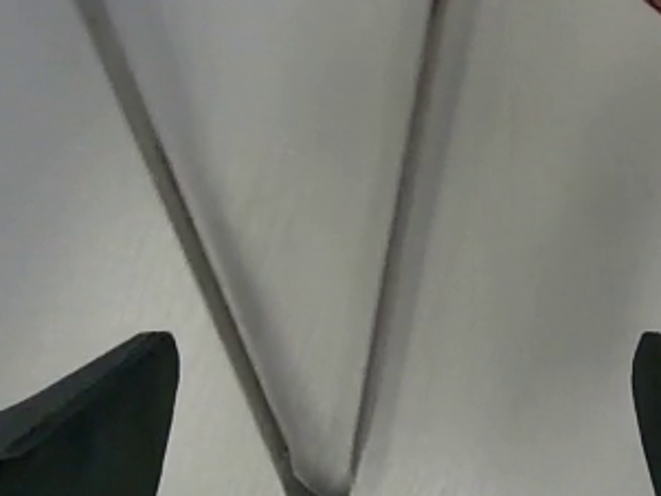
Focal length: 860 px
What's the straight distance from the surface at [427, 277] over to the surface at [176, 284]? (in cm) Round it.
9 cm
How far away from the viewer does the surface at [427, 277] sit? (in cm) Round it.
31 cm
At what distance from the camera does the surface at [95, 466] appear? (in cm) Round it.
12 cm
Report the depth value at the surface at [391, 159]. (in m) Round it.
0.31 m
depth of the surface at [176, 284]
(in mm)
323 mm
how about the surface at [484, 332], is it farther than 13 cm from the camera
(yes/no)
yes
